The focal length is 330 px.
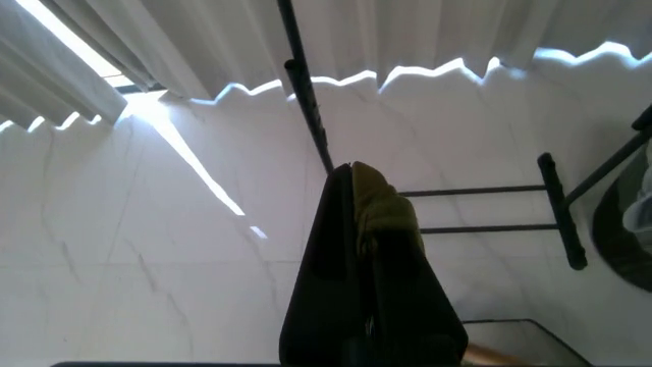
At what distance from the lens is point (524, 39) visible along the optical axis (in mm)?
1245

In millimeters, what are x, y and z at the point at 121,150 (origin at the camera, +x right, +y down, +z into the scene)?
(-937, -155, 1511)

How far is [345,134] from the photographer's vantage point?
1.372m

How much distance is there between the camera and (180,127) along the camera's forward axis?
151.0 cm

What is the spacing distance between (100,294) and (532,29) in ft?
6.181

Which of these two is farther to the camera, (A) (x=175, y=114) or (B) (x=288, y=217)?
(A) (x=175, y=114)

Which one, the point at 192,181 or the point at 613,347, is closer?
the point at 613,347

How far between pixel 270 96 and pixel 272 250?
2.331 ft

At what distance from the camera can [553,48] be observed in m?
1.323

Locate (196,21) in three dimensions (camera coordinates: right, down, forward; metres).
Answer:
(-0.492, -0.619, 1.253)

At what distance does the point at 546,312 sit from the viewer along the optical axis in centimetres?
98.0

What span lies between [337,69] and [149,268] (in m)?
1.112

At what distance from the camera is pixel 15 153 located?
1612mm

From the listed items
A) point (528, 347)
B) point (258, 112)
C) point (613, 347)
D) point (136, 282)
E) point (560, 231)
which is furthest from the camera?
point (258, 112)

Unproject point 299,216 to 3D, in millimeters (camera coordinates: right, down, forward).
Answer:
(-97, 122, 1242)

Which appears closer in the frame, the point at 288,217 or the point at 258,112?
the point at 288,217

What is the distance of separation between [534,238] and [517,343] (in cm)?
43.5

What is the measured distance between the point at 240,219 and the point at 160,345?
1.635 ft

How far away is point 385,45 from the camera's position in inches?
51.72

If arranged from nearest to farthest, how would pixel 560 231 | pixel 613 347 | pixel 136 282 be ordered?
1. pixel 613 347
2. pixel 560 231
3. pixel 136 282

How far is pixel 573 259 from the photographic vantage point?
1.010 metres

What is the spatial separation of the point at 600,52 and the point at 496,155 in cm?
64.5

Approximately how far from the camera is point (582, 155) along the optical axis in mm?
1174
